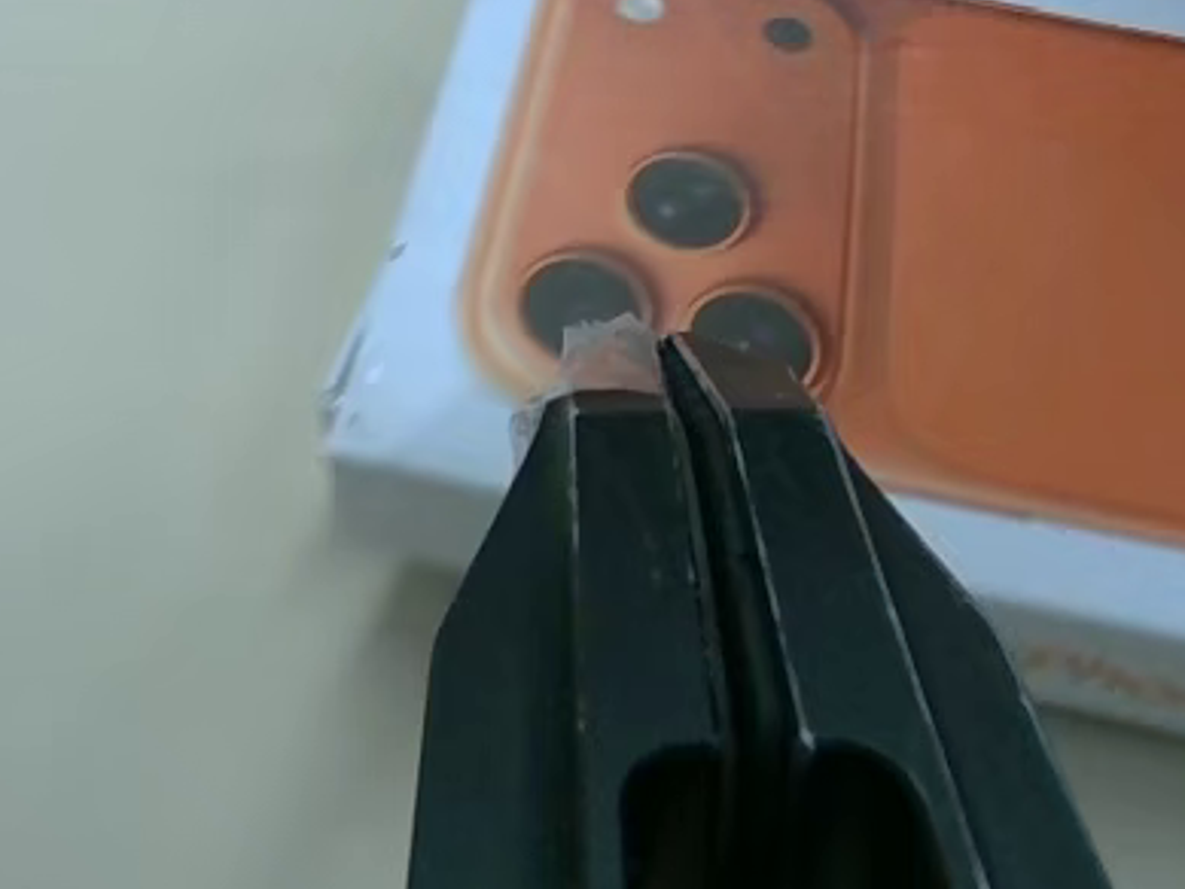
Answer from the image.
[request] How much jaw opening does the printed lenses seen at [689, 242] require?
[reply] Approximately 1.4 centimetres.
